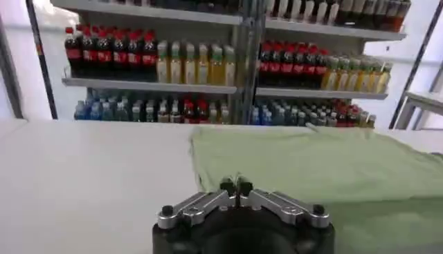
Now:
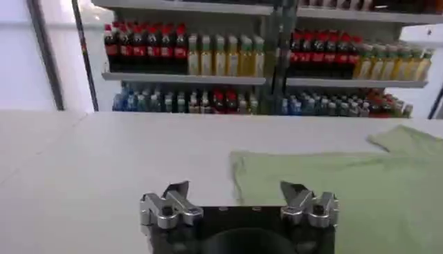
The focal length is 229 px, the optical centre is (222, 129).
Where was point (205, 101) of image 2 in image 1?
[175, 110]
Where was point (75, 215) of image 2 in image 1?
out of view
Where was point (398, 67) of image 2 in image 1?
[361, 80]
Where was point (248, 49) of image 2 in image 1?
[219, 58]
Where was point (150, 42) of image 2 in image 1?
[116, 47]
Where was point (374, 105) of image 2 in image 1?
[341, 115]
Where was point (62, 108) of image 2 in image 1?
[21, 116]
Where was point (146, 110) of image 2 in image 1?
[111, 119]
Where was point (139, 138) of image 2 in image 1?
[83, 150]
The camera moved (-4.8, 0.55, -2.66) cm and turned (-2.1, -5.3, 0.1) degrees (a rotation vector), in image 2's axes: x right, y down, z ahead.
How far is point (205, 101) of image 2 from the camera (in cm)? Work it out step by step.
Match in image 1: (175, 110)
Lens distortion: small
With the camera's turn undone = (175, 110) rotated by (2.1, 5.3, -0.1) degrees = (197, 102)
Parallax in x = 197 - 205 = -8 px, too small to triangulate
Estimated depth: about 133.3 cm
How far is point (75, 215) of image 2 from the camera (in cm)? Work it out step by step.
Match in image 1: out of view, so can't triangulate
Estimated depth: about 29.2 cm
